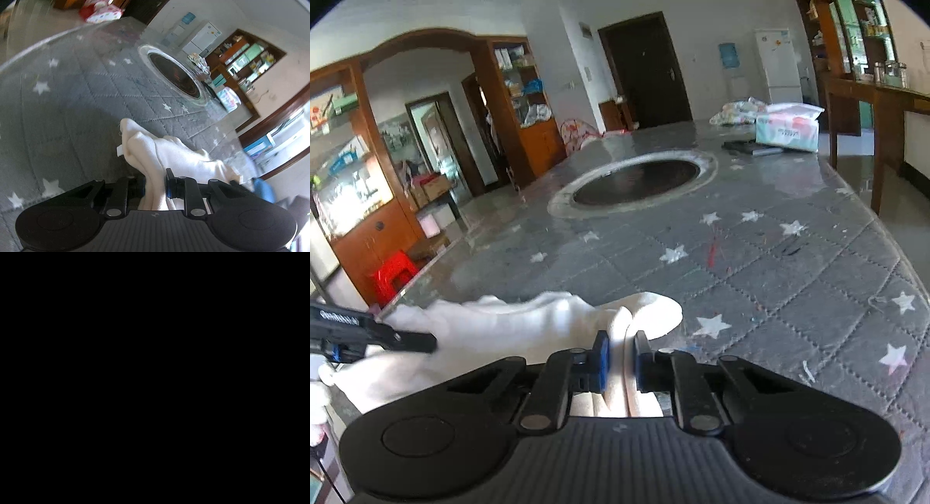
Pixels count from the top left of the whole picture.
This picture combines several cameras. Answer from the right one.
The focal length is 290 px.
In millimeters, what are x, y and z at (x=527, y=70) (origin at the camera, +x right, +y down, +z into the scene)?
(-1266, -2723, 3142)

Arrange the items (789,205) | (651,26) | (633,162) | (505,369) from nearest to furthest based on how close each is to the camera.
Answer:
(505,369) → (789,205) → (633,162) → (651,26)

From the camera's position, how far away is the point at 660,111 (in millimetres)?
4038

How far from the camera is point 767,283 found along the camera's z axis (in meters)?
0.20

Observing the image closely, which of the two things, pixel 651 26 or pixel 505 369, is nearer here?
pixel 505 369

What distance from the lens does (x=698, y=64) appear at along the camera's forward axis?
3.34m

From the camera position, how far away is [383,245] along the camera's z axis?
156.1 cm

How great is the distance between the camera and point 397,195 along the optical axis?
1682 mm

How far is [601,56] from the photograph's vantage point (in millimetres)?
3568

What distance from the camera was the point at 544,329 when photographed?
18.2 centimetres

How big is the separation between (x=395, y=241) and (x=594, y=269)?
2.15 m

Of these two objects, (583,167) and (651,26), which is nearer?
(583,167)

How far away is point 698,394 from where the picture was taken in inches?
2.58

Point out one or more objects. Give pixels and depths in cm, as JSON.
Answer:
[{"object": "tissue pack", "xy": [787, 130], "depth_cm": 40.4}, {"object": "white garment", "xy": [528, 329], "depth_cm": 18.6}]

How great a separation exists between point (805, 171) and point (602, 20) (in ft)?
15.47

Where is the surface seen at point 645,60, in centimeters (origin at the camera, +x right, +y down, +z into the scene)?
(40.1, -321.3, 359.5)

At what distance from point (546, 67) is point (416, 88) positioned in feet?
7.12

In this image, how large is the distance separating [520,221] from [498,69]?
330.1cm
